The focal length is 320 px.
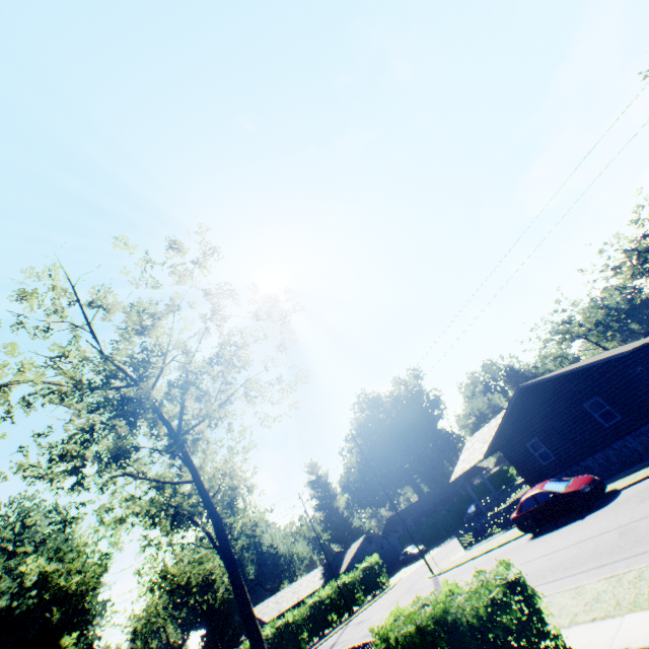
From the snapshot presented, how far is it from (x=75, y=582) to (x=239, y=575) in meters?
52.9

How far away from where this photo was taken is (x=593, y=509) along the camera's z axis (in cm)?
1468

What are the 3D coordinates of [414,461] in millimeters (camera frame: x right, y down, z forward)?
(20275, 31043, 73312)

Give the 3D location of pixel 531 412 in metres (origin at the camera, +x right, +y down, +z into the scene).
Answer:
(14.85, 6.28, 23.23)

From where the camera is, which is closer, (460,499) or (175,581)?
(460,499)

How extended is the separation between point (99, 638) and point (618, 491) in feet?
259

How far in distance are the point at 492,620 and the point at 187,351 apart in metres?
15.4

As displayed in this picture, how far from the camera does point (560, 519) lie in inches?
656

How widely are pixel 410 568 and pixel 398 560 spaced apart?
11.8m

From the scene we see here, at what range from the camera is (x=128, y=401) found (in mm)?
16141

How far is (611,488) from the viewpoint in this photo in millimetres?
15516

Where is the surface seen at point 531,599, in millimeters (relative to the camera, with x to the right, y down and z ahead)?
(4106, 5452, 6426)

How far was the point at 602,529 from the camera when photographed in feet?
38.3

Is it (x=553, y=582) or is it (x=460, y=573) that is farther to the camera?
(x=460, y=573)

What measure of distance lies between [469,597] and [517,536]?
51.6 ft

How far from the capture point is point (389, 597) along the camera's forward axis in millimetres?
27172

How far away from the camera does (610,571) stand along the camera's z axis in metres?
8.65

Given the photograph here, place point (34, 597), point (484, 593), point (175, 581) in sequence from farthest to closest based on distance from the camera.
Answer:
point (175, 581), point (34, 597), point (484, 593)

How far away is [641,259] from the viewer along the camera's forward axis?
177 feet

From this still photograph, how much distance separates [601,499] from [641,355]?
13211mm

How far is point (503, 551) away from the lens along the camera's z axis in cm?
1794

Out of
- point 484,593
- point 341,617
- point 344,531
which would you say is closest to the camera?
point 484,593

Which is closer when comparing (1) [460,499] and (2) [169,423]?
(2) [169,423]
